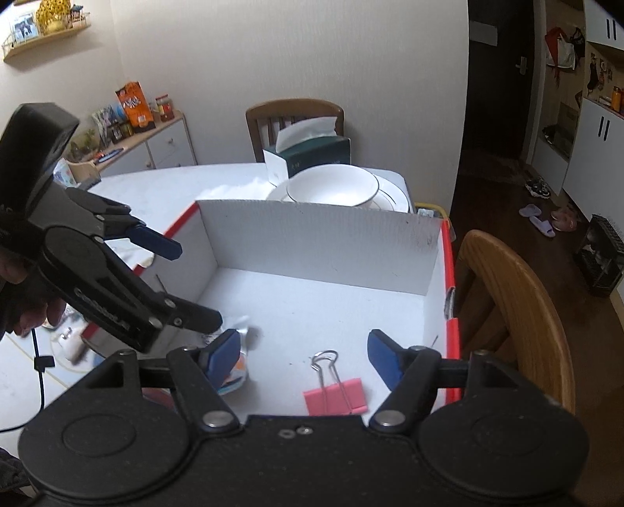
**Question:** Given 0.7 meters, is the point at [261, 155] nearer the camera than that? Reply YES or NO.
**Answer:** NO

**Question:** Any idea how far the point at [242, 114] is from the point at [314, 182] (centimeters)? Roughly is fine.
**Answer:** 102 centimeters

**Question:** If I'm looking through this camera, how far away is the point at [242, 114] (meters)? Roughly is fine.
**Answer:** 1.20 meters

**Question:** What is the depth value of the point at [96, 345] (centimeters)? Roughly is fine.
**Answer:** 19 centimeters

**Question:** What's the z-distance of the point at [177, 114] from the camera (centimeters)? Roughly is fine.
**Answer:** 121 centimeters

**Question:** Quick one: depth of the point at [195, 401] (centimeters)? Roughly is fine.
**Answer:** 6 centimeters

